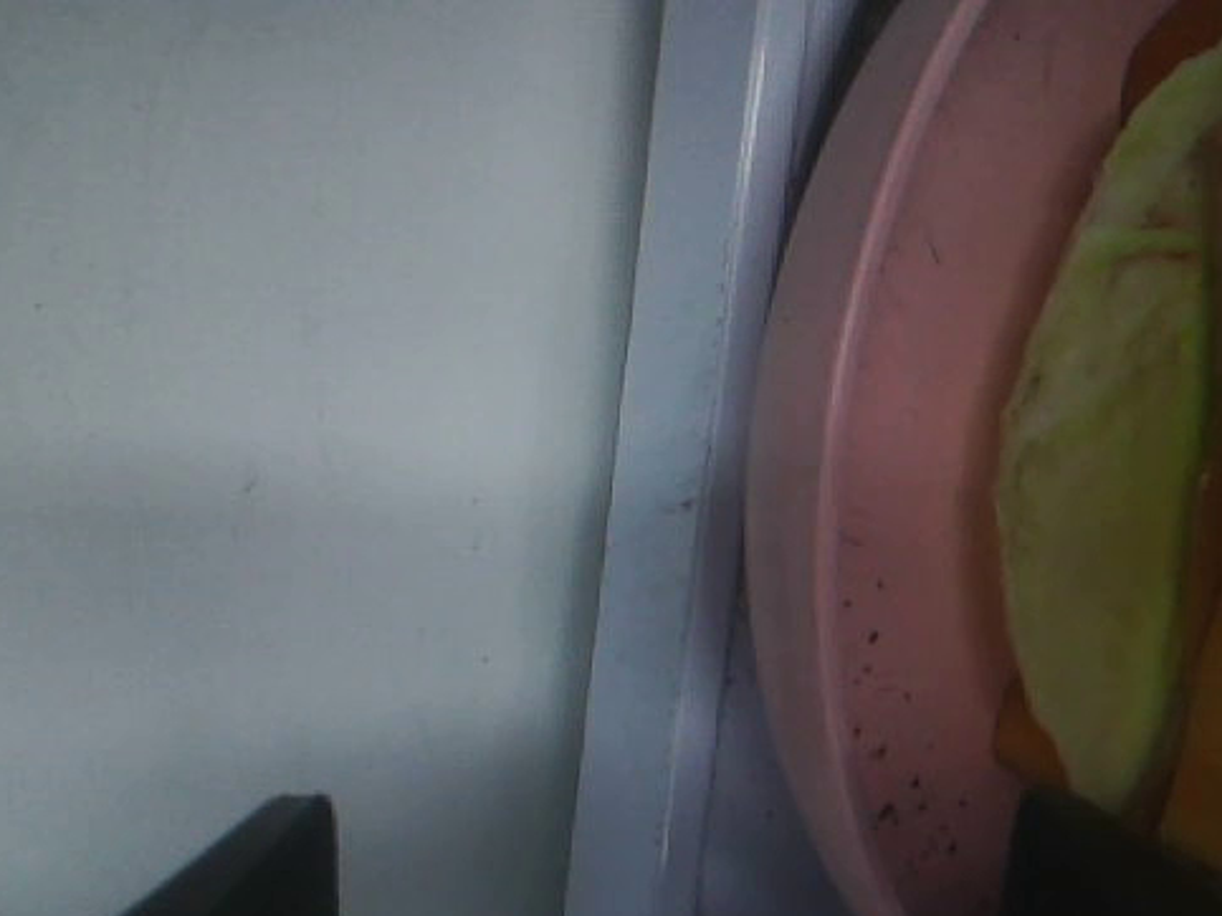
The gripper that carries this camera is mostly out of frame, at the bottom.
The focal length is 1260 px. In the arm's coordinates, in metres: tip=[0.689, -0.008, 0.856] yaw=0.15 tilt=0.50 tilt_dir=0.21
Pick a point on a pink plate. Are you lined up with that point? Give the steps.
Pink plate: at (975, 125)
Going straight down, the gripper lands at: (351, 559)
Gap right in the picture ≈ 0.079 m
Gap up in the picture ≈ 0.068 m
Picture right, in the arm's axes = (cos(yaw), sin(yaw)) = (cos(0.15), sin(0.15)) = (0.989, 0.149)
Picture up, in the arm's axes = (-sin(yaw), cos(yaw)) = (-0.149, 0.989)
Move = gap right * picture right + gap up * picture up = 0.079 * (0.989, 0.149) + 0.068 * (-0.149, 0.989) = (0.068, 0.079) m
Target = tip + move = (0.689, -0.008) + (0.068, 0.079) = (0.757, 0.071) m
Length of the move = sqrt(0.068^2 + 0.079^2) = 0.104 m
Lined up (within 0.02 m)? 0.104 >= 0.02, so no
